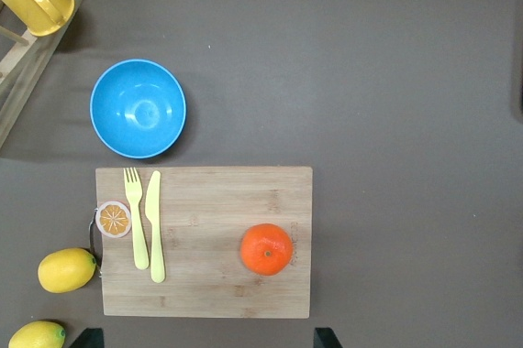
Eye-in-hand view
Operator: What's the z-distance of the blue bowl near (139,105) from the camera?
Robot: 52.4 cm
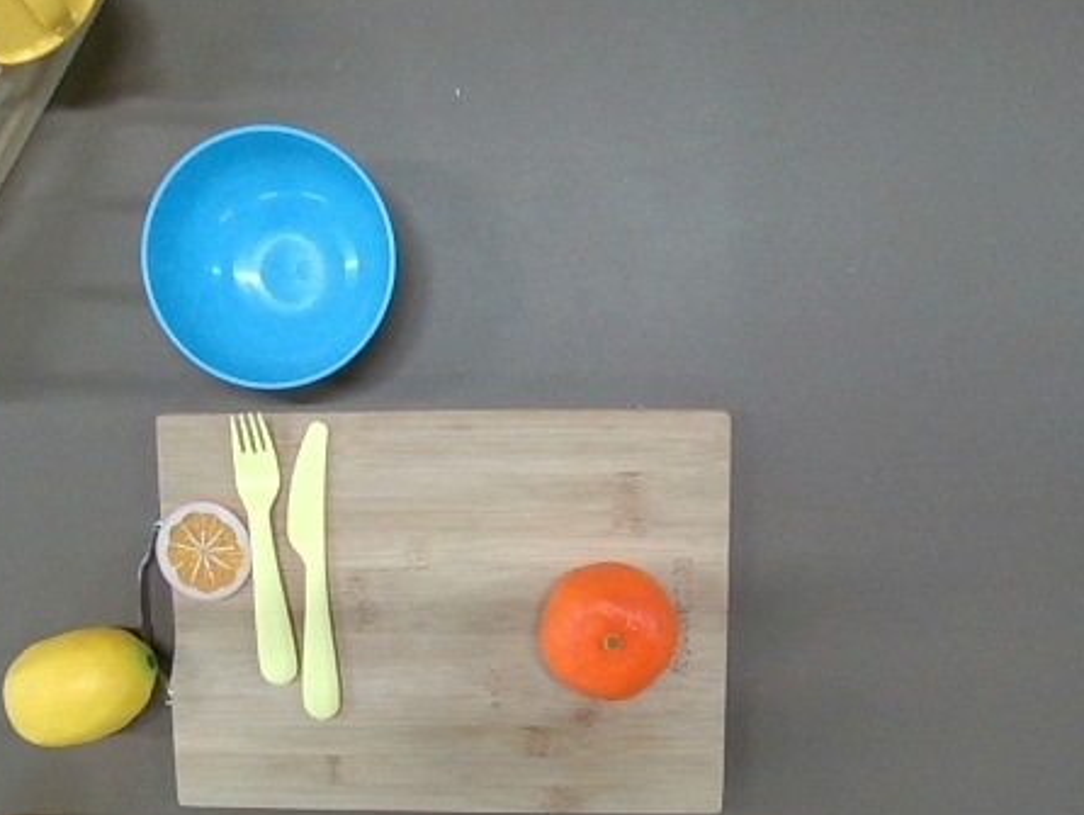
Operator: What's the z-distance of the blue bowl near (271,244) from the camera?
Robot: 52.3 cm
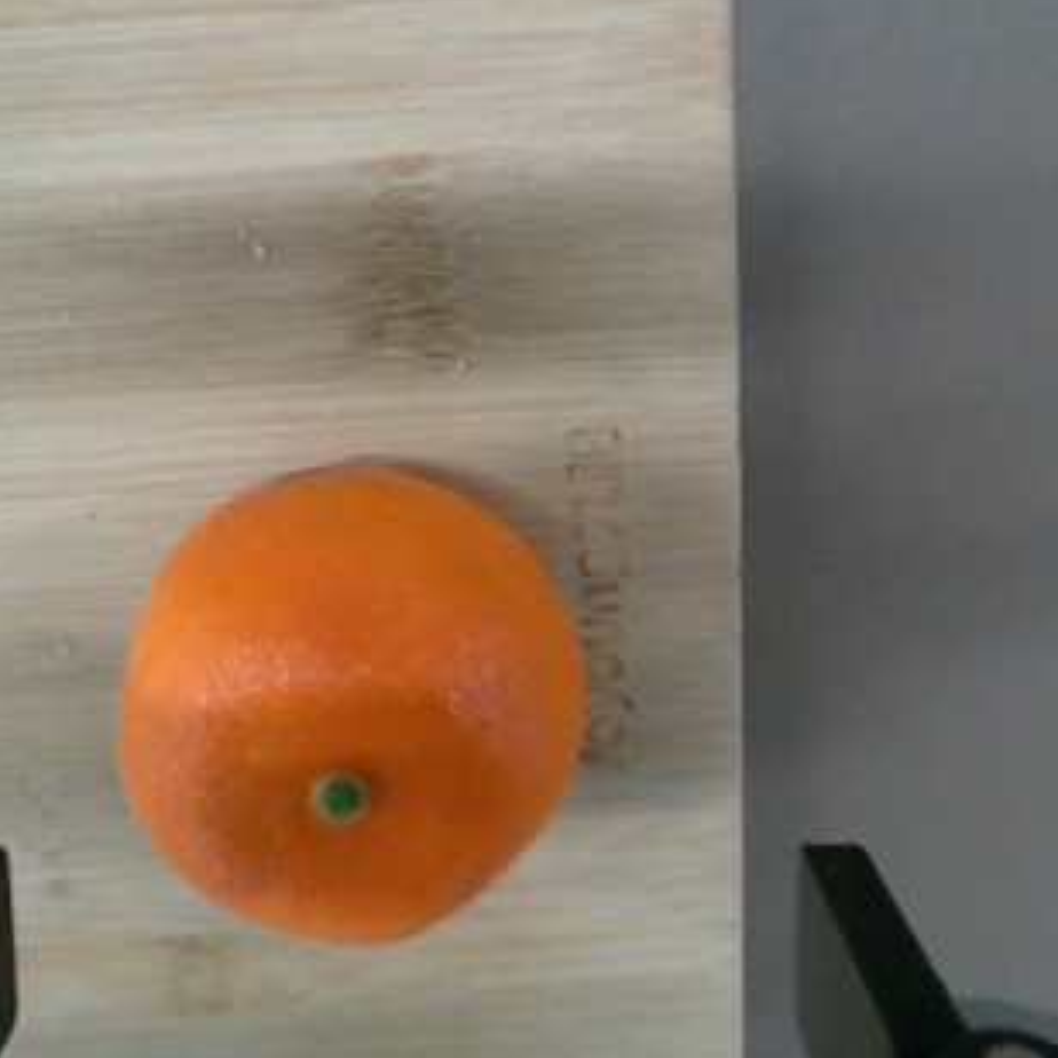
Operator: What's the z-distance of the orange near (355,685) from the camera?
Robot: 18.9 cm
